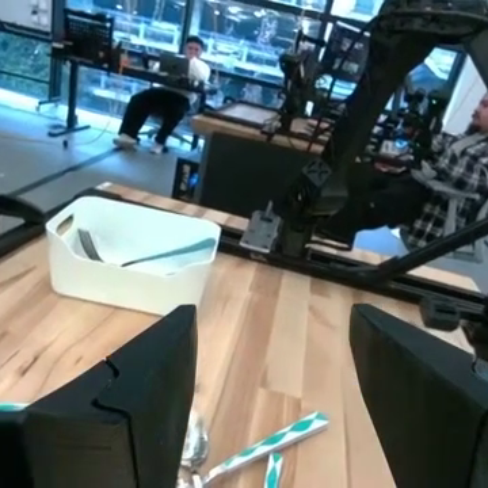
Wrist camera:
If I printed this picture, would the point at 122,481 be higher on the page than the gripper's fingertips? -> No.
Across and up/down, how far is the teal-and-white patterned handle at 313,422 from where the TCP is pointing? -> Right: 62 mm, then down: 233 mm.
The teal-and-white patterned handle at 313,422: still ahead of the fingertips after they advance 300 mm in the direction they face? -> No.
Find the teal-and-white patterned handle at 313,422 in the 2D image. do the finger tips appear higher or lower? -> Higher.
